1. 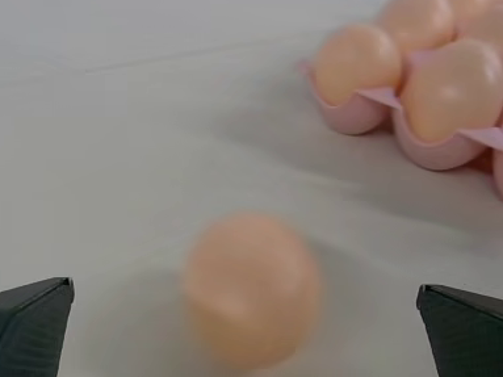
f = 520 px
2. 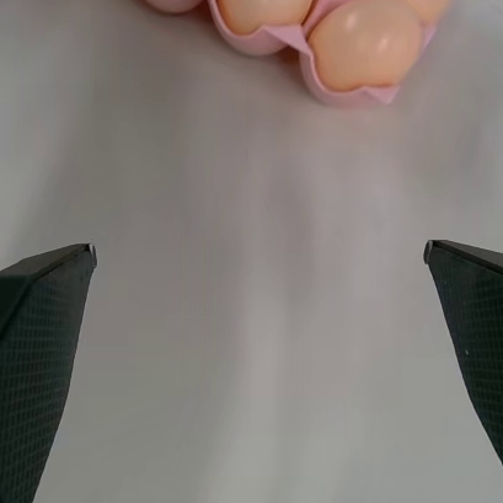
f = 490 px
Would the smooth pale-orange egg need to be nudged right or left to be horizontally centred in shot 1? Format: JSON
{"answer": "left"}
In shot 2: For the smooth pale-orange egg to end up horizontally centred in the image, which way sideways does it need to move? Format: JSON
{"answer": "left"}
